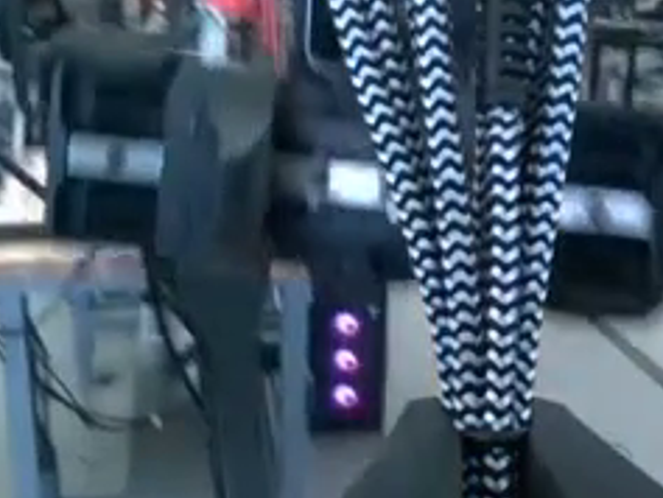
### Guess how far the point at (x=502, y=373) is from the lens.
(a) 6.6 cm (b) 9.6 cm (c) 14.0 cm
b

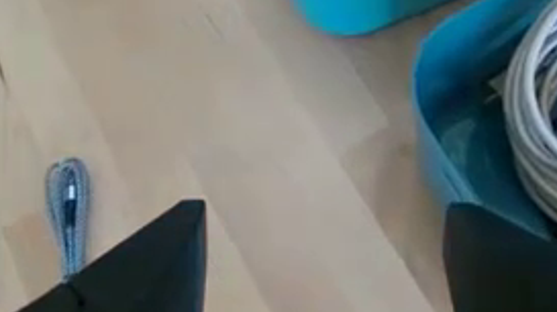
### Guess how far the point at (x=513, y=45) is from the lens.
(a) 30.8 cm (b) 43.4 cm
b

